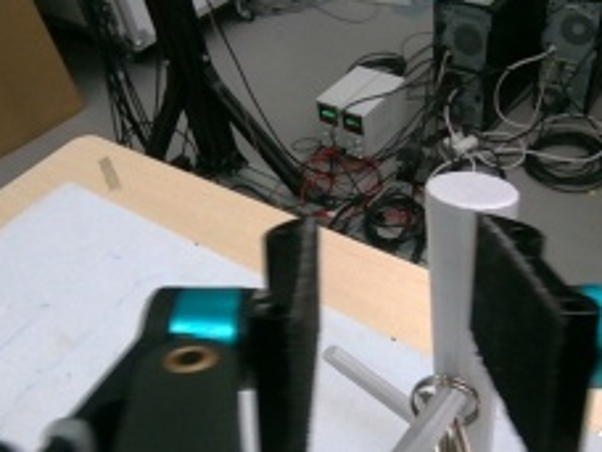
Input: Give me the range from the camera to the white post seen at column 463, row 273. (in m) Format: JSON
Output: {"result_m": 0.12}
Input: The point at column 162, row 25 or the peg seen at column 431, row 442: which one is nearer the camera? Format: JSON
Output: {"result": "peg seen at column 431, row 442"}
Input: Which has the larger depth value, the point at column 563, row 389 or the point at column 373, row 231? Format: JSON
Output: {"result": "point at column 373, row 231"}
